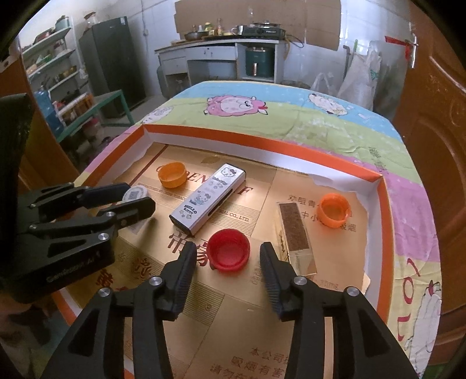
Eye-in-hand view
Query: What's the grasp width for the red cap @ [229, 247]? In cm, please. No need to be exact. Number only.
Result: 3
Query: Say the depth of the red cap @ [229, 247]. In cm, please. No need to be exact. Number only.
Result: 13
